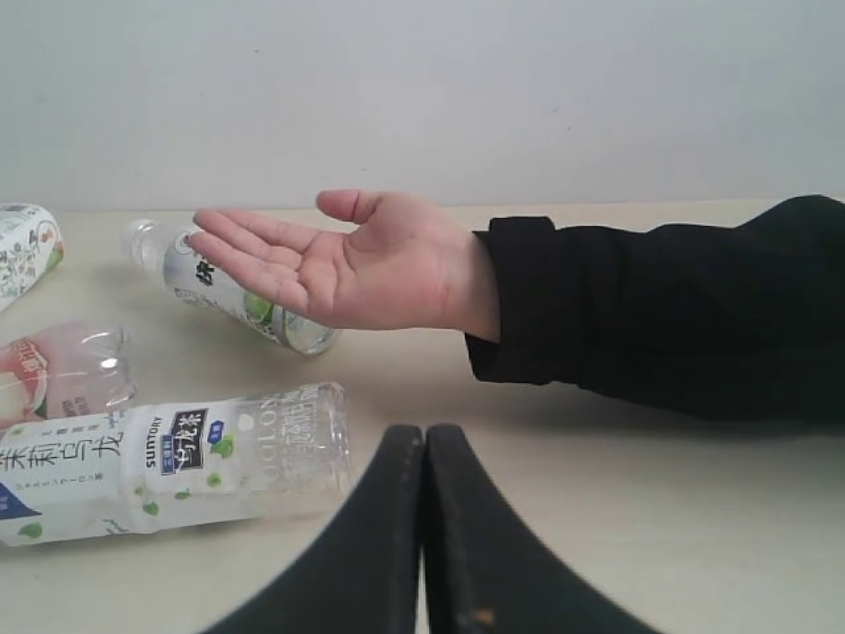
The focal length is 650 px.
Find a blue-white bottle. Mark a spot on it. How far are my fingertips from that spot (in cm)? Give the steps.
Where the fingertips would meet: pixel (417, 465), depth ≈ 12.0 cm
Blue-white bottle: pixel (159, 456), depth ≈ 31.5 cm
Forward = object depth - fingertip depth = 31.5 - 12.0 = 19.5 cm
Right of the fingertips ≈ -12.5 cm
Down from the fingertips ≈ 4.7 cm
Distance = √(forward² + right² + down²) = √(19.5² + (-12.5)² + 4.7²) = 23.6 cm
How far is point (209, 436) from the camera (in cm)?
31.9
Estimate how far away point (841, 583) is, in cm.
30.5
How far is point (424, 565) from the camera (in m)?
0.11
